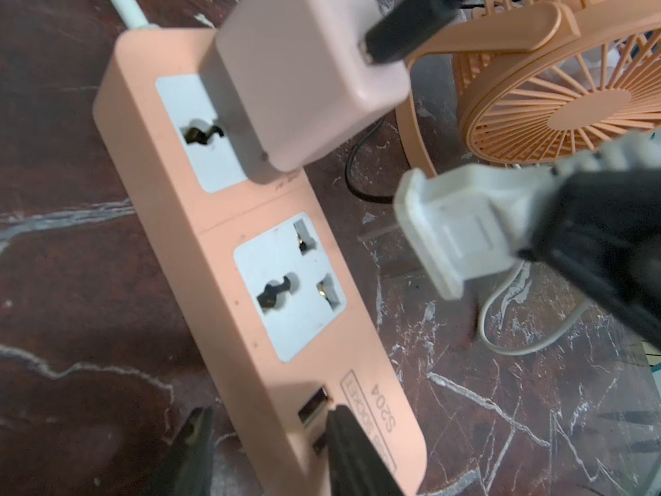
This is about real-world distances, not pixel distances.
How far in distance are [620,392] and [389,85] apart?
48.8 cm

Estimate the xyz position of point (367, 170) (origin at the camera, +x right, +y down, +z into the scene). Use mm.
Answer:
(20, -42, 200)

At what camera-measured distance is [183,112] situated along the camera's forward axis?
8.9 cm

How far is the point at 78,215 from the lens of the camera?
9.0 centimetres

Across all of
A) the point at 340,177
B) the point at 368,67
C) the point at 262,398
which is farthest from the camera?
the point at 340,177

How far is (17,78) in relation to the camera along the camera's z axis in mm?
84

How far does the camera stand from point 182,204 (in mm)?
84

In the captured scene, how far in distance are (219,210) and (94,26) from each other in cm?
8.3

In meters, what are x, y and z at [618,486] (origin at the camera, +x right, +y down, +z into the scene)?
(0.240, 0.190, 0.356)

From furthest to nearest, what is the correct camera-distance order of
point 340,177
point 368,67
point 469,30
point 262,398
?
point 469,30 > point 340,177 > point 262,398 > point 368,67

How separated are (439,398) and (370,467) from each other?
137 mm

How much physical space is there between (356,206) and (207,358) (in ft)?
0.36

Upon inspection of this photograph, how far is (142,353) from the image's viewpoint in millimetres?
97

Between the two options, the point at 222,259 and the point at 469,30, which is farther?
the point at 469,30

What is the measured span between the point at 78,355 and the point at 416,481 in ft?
0.37

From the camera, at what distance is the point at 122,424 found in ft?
0.29

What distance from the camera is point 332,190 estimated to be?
0.17m

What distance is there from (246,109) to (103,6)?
0.08m

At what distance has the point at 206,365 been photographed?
4.33 inches

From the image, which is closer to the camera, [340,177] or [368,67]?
[368,67]

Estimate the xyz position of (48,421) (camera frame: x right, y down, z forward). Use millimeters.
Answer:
(-72, 42, 78)

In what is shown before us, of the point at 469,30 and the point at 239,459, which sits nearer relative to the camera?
the point at 239,459

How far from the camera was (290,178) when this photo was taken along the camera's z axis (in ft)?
0.37
